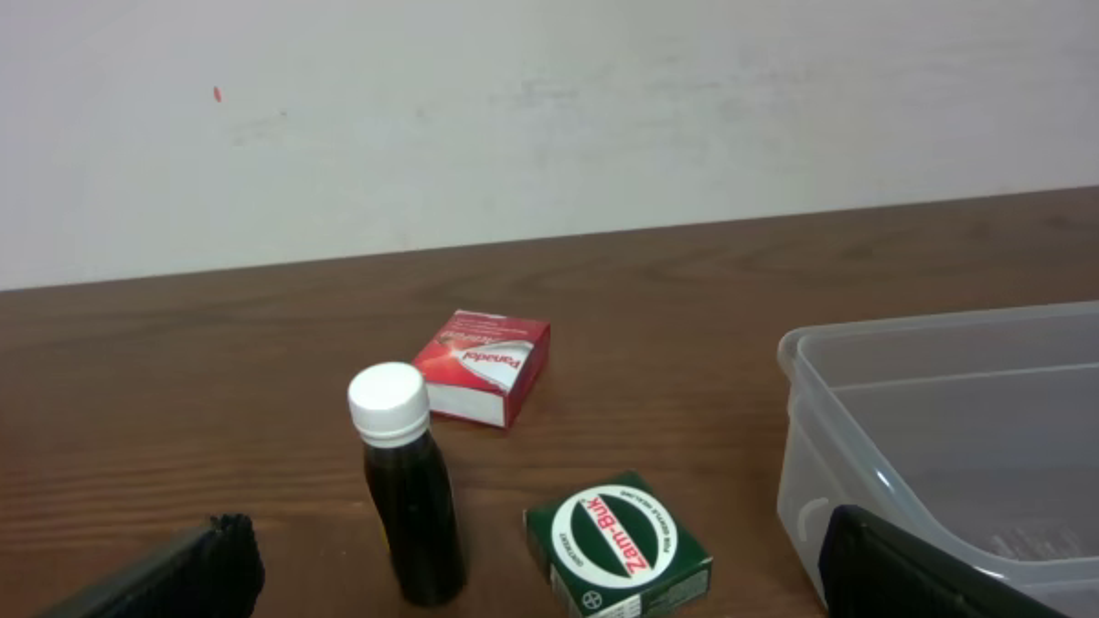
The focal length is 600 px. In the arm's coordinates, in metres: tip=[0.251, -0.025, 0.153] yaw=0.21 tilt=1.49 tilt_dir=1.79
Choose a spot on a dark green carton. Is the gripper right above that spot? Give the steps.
Dark green carton: at (624, 564)
Going straight down, the gripper lands: below the picture
Error right in the picture ≈ 0.037 m
Error up in the picture ≈ 0.100 m
Picture right, in the arm's axes = (cos(yaw), sin(yaw)) = (cos(0.21), sin(0.21)) = (0.978, 0.208)
Picture up, in the arm's axes = (-sin(yaw), cos(yaw)) = (-0.208, 0.978)
Move = error right × picture right + error up × picture up = 0.037 × (0.978, 0.208) + 0.100 × (-0.208, 0.978) = (0.015, 0.105) m
Target = tip + move = (0.251, -0.025) + (0.015, 0.105) = (0.266, 0.080) m
Distance to move = √(0.015² + 0.105²) = 0.106 m
Lined up (within 0.02 m)? 0.106 ≥ 0.02, so no
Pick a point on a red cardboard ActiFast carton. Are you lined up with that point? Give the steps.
Red cardboard ActiFast carton: at (481, 359)
Going straight down, the gripper lands: below the picture
Error right in the picture ≈ -0.034 m
Error up in the picture ≈ 0.249 m
Picture right, in the arm's axes = (cos(yaw), sin(yaw)) = (cos(0.21), sin(0.21)) = (0.978, 0.208)
Picture up, in the arm's axes = (-sin(yaw), cos(yaw)) = (-0.208, 0.978)
Move = error right × picture right + error up × picture up = -0.034 × (0.978, 0.208) + 0.249 × (-0.208, 0.978) = (-0.085, 0.236) m
Target = tip + move = (0.251, -0.025) + (-0.085, 0.236) = (0.166, 0.211) m
Distance to move = √((-0.085)² + 0.236²) = 0.251 m
Lined up (within 0.02 m)? 0.251 ≥ 0.02, so no
